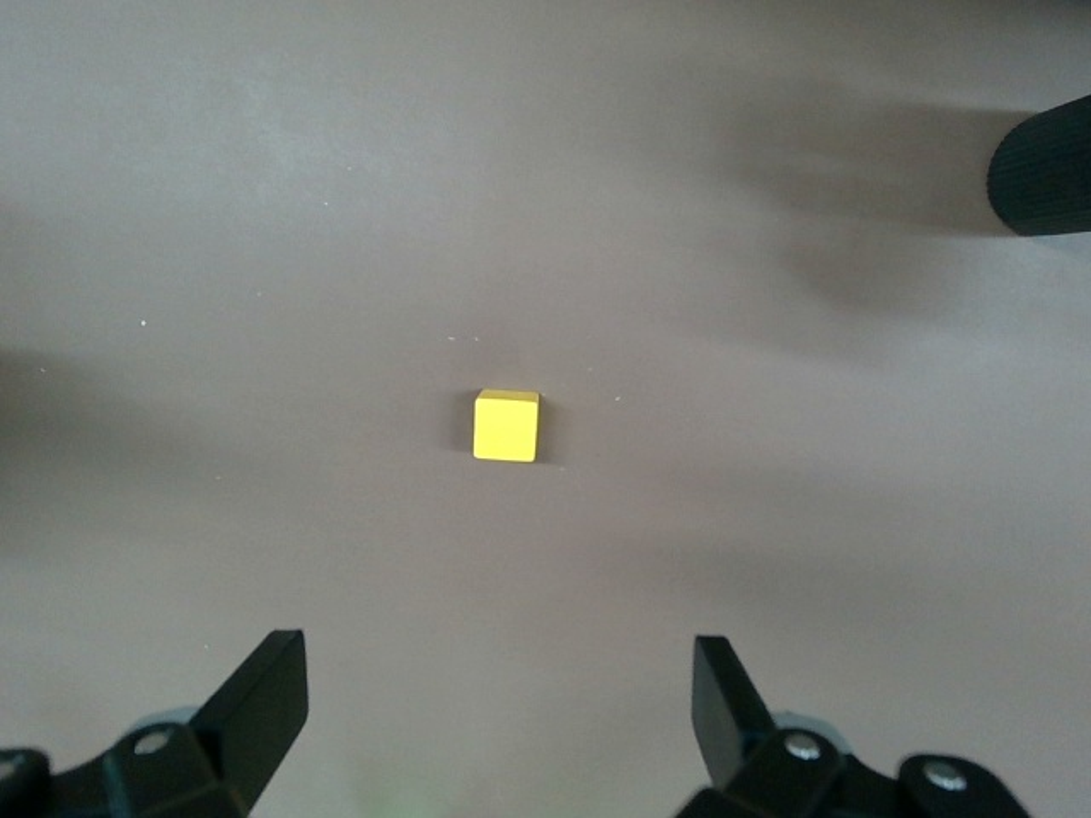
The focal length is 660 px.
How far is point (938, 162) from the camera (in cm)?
52.8
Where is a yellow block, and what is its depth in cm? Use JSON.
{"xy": [505, 416], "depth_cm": 52.6}
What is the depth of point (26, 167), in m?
0.538
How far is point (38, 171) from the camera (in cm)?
53.9
